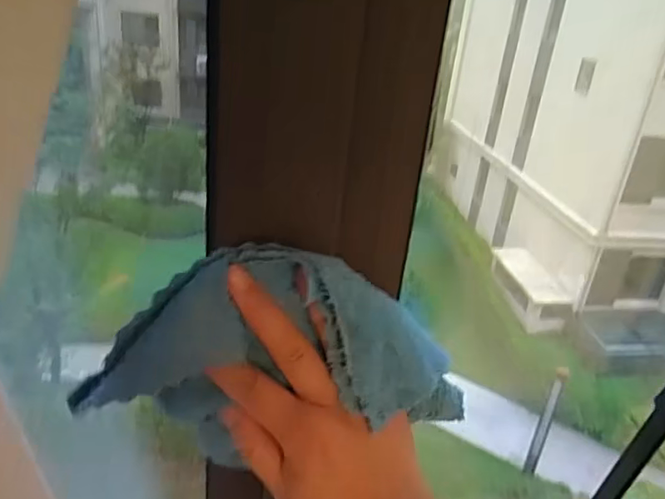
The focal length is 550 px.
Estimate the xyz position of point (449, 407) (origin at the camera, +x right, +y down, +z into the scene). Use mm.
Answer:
(78, 105, 368)

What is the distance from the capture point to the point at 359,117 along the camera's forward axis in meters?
0.279

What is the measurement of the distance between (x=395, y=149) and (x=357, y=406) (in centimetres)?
14.2

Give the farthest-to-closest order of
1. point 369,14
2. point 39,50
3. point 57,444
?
point 57,444
point 369,14
point 39,50

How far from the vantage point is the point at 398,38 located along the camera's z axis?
0.269 meters

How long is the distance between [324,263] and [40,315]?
0.633ft

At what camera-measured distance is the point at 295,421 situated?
12.00 inches

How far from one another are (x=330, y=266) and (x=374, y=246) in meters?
0.033

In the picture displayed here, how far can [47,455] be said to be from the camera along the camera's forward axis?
38.7 cm

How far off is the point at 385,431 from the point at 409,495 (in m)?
0.037

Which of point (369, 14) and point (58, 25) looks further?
point (369, 14)

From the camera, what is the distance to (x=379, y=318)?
12.41 inches

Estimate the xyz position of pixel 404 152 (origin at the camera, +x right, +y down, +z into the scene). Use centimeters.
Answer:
(3.9, -5.3, 29.8)

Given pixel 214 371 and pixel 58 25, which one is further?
pixel 214 371

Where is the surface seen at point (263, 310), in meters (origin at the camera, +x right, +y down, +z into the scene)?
(-0.037, 0.033, 0.301)

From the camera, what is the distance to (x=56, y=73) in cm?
22.2

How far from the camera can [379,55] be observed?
0.883ft

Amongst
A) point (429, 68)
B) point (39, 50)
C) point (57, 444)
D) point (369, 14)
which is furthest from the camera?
point (57, 444)

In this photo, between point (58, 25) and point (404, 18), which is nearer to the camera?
point (58, 25)

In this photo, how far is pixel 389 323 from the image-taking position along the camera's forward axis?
320mm

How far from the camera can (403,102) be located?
28.4 cm

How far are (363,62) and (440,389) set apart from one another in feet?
0.702
